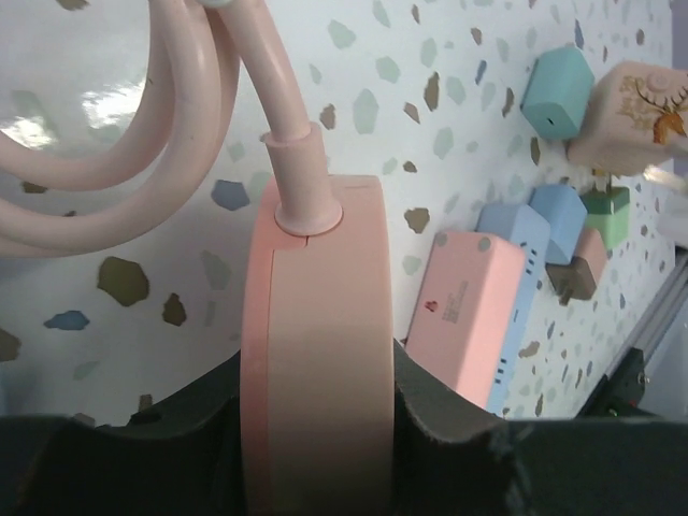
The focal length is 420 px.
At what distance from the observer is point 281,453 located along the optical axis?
0.071m

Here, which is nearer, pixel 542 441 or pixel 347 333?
pixel 542 441

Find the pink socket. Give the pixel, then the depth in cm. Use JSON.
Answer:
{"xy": [317, 355], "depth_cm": 7.3}

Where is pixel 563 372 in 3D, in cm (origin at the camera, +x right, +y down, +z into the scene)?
(19.3, 10.1, 37.7)

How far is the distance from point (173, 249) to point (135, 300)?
0.022 m

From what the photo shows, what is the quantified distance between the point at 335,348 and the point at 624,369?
492 millimetres

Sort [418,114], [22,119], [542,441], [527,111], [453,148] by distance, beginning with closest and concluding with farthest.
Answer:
[542,441], [22,119], [418,114], [453,148], [527,111]

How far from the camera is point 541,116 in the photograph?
27.9 centimetres

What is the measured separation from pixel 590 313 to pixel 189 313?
0.376 metres

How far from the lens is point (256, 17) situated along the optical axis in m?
0.061

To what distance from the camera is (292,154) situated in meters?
0.072

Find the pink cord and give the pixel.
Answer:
(221, 86)

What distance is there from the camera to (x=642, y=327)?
0.492m

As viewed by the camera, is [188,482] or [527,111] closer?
[188,482]

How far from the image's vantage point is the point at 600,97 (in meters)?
0.291

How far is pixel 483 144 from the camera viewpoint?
0.851ft

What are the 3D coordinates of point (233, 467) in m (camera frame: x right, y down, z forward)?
(-0.022, 0.039, 0.079)

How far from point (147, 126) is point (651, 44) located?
50.2 cm

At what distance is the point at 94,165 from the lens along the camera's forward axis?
0.088 meters
